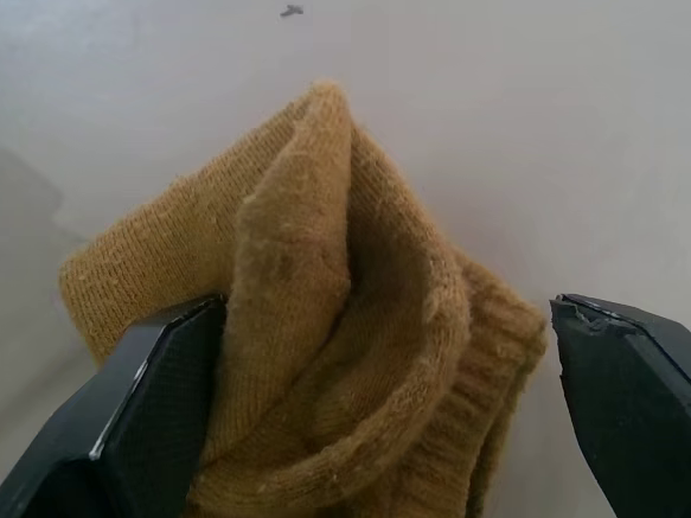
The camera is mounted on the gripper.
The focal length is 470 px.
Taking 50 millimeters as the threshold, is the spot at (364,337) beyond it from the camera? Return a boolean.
True
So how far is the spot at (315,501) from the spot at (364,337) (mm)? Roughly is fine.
29
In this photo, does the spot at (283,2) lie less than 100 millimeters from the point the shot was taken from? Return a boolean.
False
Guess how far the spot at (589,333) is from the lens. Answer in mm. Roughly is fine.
82
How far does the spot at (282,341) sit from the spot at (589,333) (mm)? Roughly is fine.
55
